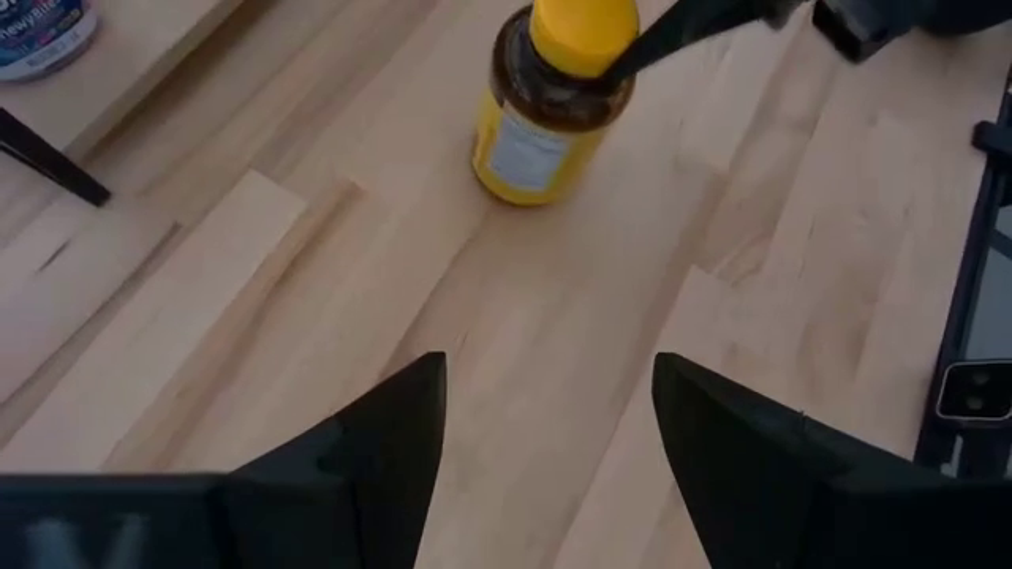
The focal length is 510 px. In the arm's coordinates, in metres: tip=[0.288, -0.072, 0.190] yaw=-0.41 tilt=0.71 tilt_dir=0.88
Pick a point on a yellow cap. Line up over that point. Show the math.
Yellow cap: pixel (585, 30)
Spot straight below the gripper: (448, 432)
Gap right in the image ≈ 0.035 m
Gap up in the image ≈ 0.156 m
Image right, in the arm's axes = (cos(yaw), sin(yaw)) = (cos(-0.41), sin(-0.41)) = (0.917, -0.399)
Image up, in the arm's axes = (-sin(yaw), cos(yaw)) = (0.399, 0.917)
Move = gap right * image right + gap up * image up = 0.035 * (0.917, -0.399) + 0.156 * (0.399, 0.917) = (0.094, 0.129) m
New position = tip + move = (0.288, -0.072) + (0.094, 0.129) = (0.382, 0.057) m
Distance to move = sqrt(0.094^2 + 0.129^2) = 0.160 m
Lined up before moving (within 0.02 m)? 0.160 >= 0.02, so no
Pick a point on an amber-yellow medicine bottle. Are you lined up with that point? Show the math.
Amber-yellow medicine bottle: pixel (549, 109)
Spot straight below the gripper: (448, 432)
Gap right in the image ≈ 0.027 m
Gap up in the image ≈ 0.138 m
Image right, in the arm's axes = (cos(yaw), sin(yaw)) = (cos(-0.41), sin(-0.41)) = (0.917, -0.399)
Image up, in the arm's axes = (-sin(yaw), cos(yaw)) = (0.399, 0.917)
Move = gap right * image right + gap up * image up = 0.027 * (0.917, -0.399) + 0.138 * (0.399, 0.917) = (0.080, 0.116) m
New position = tip + move = (0.288, -0.072) + (0.080, 0.116) = (0.368, 0.044) m
Distance to move = sqrt(0.080^2 + 0.116^2) = 0.141 m
Lined up (within 0.02 m)? 0.141 >= 0.02, so no
